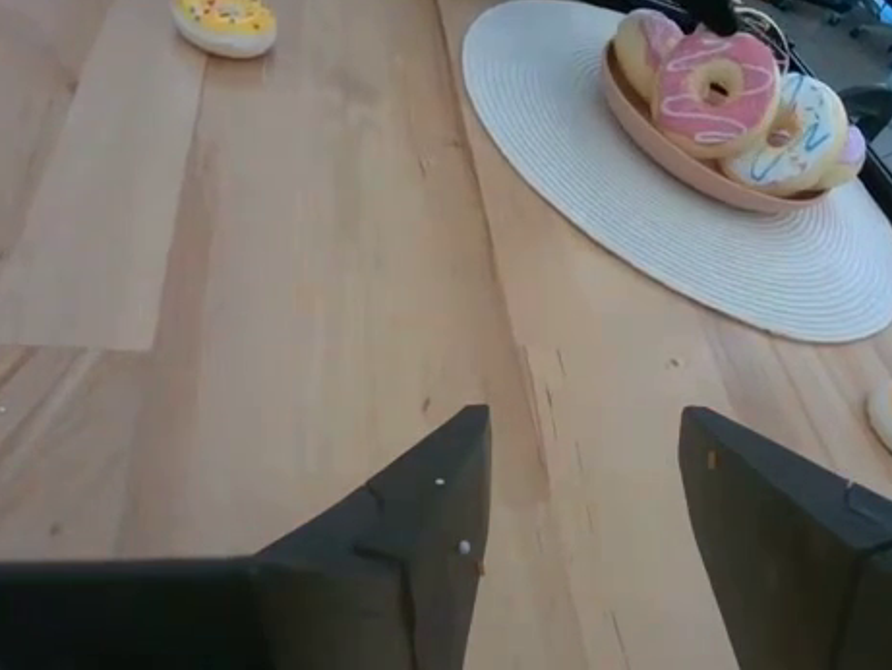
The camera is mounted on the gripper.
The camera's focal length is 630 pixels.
1. From the camera's point of view, which way should the gripper move to reach the white-frosted orange toy donut at column 223, row 18, right or left?
left
2. Pushing the pink donut at column 718, row 82 rightward: does that bring it nearer the image centre?
no
3. Is the pink donut at column 718, row 82 lost if only the right half of the frame is kept?
no
4. If you counted objects on each side of the photo's vertical midline, which side's count, right or left, would include the white-frosted orange toy donut at column 223, row 18?
left
